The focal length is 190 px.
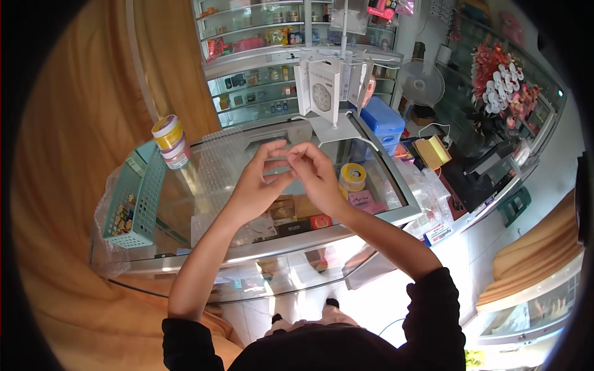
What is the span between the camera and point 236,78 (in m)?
1.325

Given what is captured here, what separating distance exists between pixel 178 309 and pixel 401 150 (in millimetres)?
854

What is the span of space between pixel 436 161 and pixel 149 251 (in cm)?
127.3

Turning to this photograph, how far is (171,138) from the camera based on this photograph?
37.5cm

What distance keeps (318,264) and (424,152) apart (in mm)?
916

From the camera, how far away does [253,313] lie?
1.148 metres

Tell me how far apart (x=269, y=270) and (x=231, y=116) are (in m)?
1.627

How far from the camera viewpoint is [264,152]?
0.876 feet

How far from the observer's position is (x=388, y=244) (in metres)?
0.270

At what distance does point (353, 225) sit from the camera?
274mm

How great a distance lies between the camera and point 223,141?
19.17 inches

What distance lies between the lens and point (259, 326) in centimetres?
110.1

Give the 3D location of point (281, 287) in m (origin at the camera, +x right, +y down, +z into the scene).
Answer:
(-0.131, 0.595, 1.197)

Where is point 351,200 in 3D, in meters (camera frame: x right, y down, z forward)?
(0.159, -0.002, 0.579)

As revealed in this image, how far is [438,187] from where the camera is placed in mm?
599

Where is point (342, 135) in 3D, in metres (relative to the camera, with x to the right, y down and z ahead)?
(0.101, -0.157, 0.433)

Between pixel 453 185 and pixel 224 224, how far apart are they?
0.904 m
